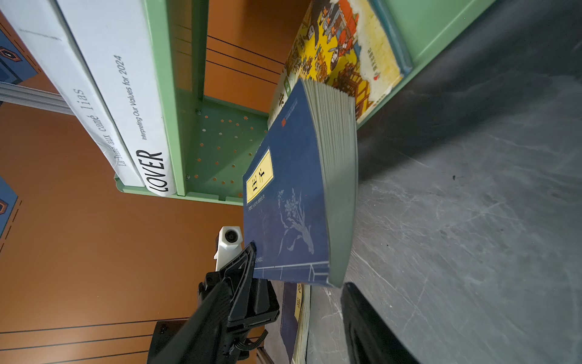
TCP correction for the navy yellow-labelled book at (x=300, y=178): right: 1 cm, up: 2 cm
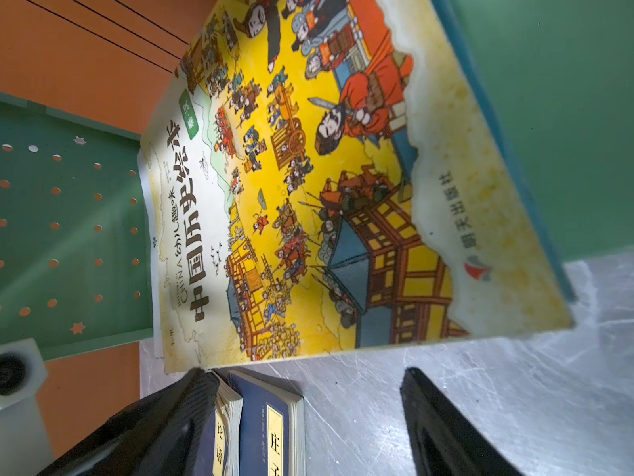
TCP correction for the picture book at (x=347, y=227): right: 2 cm, up: 4 cm
